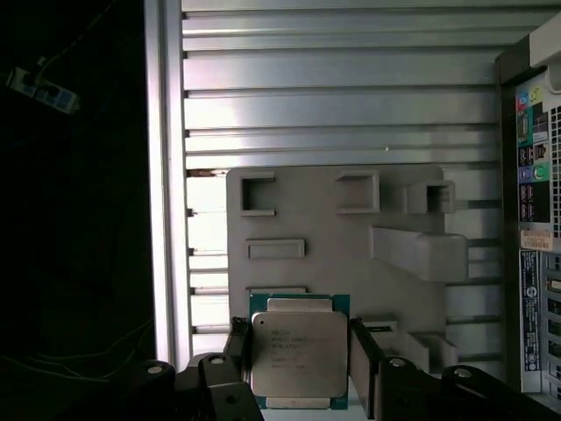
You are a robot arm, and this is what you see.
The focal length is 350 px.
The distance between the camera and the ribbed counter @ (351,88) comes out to thirty-five centimetres.
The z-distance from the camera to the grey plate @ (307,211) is thirty-four centimetres.
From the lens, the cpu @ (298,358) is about fifteen centimetres away.
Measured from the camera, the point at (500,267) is thirty-four centimetres away.
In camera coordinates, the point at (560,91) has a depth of twenty-eight centimetres.
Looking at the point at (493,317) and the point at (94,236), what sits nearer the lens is the point at (493,317).
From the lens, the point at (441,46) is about thirty-five centimetres away.
